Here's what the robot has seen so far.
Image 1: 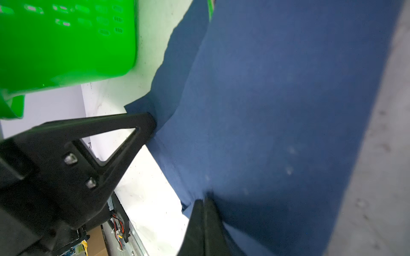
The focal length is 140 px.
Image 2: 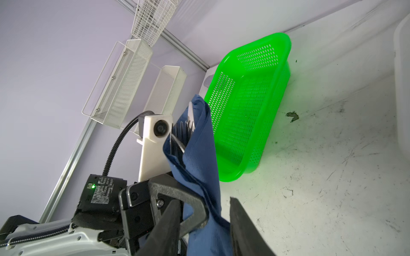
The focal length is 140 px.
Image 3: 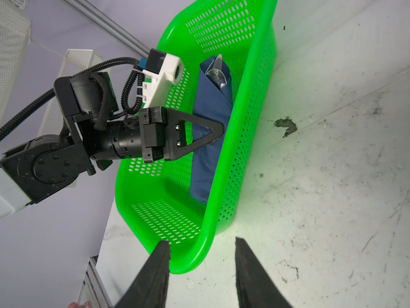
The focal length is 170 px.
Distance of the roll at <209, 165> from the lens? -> ~25.1 centimeters
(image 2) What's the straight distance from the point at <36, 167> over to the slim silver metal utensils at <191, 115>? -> ~70.4 centimeters
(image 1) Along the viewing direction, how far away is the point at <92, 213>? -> ~10.3 centimeters
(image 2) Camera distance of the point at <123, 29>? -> ~62.7 centimeters
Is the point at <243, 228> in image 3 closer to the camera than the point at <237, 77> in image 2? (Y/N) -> Y
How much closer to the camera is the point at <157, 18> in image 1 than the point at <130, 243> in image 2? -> 3.2 centimeters
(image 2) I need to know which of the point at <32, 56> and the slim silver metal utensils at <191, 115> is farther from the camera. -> The point at <32, 56>
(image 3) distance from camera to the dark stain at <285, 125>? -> ~24.4 centimeters
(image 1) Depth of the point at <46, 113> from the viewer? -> ~46.7 centimeters
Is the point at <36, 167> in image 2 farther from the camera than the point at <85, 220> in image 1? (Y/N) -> Y
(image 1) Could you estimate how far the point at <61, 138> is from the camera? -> ~9.2 centimeters
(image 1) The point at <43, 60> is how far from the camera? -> ~9.5 centimeters
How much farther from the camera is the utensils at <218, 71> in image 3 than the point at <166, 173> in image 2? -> 6.6 centimeters
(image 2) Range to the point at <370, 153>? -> ~23.5 centimeters
